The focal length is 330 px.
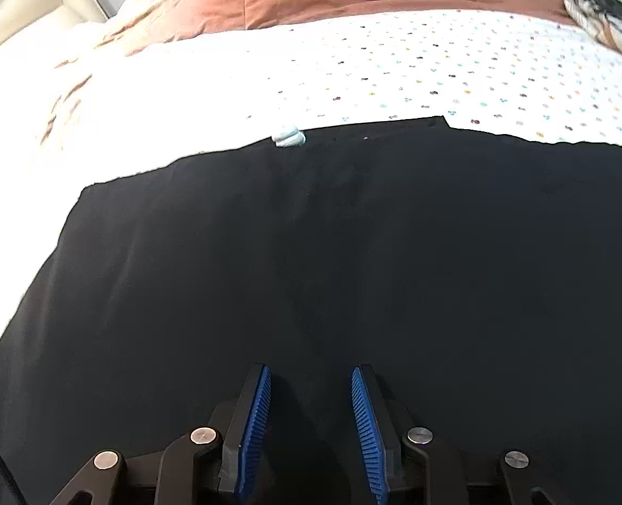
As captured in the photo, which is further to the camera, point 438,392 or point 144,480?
point 438,392

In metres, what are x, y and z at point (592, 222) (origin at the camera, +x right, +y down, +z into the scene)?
(0.153, -0.022, 0.136)

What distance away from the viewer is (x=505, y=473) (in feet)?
0.203

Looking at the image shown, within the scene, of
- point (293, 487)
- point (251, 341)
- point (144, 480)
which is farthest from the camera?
point (251, 341)

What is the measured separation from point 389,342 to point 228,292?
76 millimetres

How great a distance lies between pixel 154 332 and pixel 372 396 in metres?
0.107

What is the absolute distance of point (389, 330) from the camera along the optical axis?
0.132 m

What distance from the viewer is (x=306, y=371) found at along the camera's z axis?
12.9 centimetres

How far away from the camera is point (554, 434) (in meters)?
0.097

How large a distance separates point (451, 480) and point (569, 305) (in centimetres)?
10.9

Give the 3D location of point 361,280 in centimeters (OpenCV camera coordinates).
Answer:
(2.2, 1.2, 14.4)

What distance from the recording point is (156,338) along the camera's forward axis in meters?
0.146

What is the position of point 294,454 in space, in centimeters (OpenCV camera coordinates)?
(-0.6, 7.5, 10.9)

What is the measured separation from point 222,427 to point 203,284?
0.263 ft

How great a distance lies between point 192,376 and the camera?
13.7 centimetres

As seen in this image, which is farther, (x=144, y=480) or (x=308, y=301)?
(x=308, y=301)

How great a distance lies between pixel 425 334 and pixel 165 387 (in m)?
0.117

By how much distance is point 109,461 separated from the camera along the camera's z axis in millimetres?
63

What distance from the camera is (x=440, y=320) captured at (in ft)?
0.427

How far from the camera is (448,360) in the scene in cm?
12.3

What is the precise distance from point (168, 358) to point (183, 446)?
2.93 inches

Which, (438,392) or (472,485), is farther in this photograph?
(438,392)

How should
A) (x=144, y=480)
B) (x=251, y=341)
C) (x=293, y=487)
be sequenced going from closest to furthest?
1. (x=144, y=480)
2. (x=293, y=487)
3. (x=251, y=341)
